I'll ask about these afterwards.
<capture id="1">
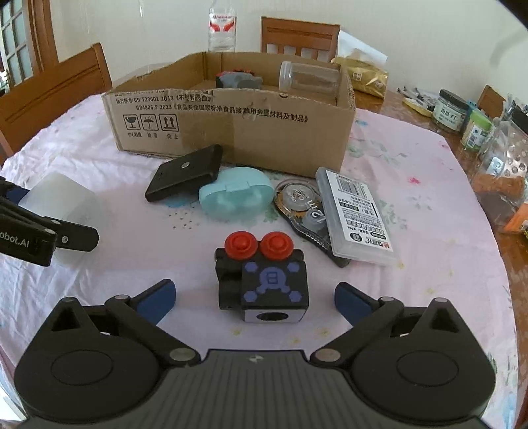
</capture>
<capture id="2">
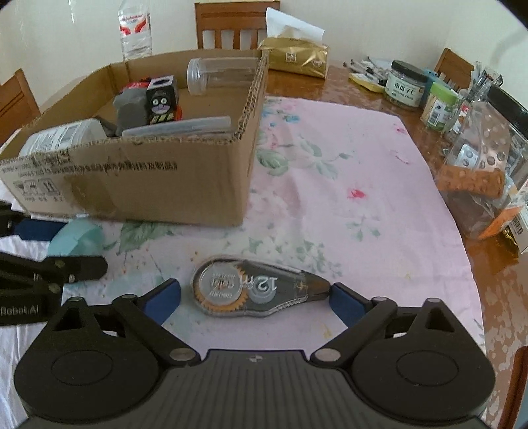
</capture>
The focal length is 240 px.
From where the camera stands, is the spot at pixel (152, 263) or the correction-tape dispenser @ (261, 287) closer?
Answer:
the correction-tape dispenser @ (261, 287)
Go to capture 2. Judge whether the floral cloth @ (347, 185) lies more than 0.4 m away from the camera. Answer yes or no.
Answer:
no
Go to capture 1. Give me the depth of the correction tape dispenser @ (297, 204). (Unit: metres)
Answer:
about 0.19 m
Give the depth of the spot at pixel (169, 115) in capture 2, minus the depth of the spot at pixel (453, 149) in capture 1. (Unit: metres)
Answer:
-0.11 m
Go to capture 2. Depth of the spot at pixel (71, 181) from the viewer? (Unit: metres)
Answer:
about 0.14 m
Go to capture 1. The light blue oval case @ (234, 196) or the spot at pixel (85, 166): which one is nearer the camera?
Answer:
the light blue oval case @ (234, 196)
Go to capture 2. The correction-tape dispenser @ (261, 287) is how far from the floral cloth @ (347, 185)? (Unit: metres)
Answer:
about 0.13 m
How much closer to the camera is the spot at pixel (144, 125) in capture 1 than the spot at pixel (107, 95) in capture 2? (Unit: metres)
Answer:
0.08 m
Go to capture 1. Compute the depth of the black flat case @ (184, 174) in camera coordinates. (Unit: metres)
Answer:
about 0.19 m
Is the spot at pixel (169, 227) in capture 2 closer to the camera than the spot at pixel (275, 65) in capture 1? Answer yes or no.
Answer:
yes
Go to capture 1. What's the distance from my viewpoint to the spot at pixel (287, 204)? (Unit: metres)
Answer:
about 0.19 m
